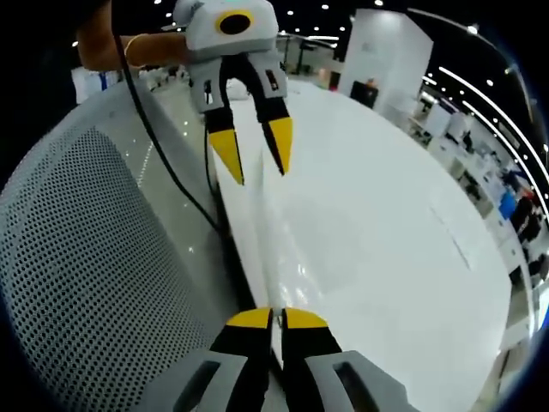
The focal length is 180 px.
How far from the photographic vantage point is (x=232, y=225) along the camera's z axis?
0.968 feet

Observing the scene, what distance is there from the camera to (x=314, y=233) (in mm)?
307

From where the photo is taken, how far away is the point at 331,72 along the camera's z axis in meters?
2.085

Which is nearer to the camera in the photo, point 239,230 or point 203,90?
point 203,90

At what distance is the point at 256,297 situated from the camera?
8.92 inches

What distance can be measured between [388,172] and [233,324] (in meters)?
0.590

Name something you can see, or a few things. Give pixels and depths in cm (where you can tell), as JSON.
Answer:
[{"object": "black cable", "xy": [166, 164]}, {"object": "bag", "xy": [296, 270], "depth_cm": 26.0}]

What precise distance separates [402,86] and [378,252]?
8.560ft

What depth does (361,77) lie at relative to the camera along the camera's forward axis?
1.702 m

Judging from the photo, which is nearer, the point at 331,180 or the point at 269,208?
the point at 269,208

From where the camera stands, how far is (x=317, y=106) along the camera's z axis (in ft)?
2.706

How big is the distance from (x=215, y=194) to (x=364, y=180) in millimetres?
367

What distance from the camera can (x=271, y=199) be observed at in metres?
0.342

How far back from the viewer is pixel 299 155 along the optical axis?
455mm

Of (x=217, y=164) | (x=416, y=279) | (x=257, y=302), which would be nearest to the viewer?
(x=257, y=302)

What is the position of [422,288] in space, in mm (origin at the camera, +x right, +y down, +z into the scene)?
(292, 143, 252)

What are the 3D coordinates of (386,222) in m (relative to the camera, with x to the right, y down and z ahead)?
(0.243, 0.012, 0.347)

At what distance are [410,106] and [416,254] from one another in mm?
2430
